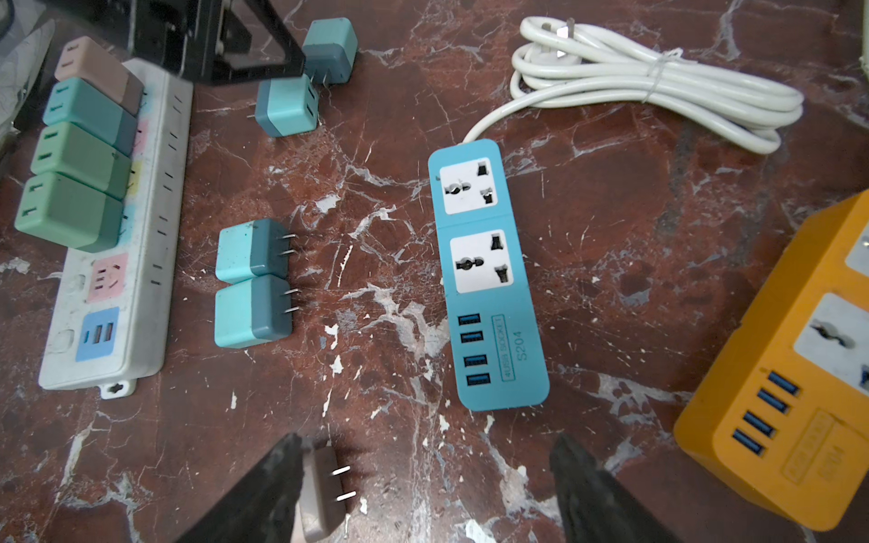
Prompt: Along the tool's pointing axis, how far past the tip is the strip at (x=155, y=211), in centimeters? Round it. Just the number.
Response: 19

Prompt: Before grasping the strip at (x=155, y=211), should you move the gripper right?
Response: No

